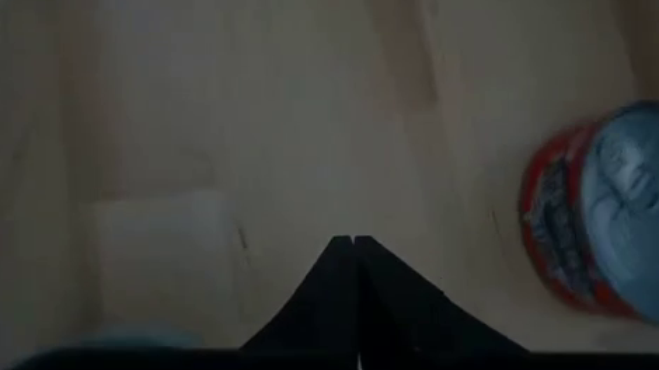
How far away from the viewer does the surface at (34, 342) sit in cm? 13.0 cm
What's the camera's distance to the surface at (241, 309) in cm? 15.0 cm
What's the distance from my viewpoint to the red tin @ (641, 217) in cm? 16.8 cm
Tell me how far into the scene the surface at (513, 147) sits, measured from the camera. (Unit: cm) 19.5 cm
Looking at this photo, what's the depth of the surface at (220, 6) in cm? 16.6 cm
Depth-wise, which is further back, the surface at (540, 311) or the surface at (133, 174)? The surface at (540, 311)
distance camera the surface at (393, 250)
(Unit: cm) 17.0 cm
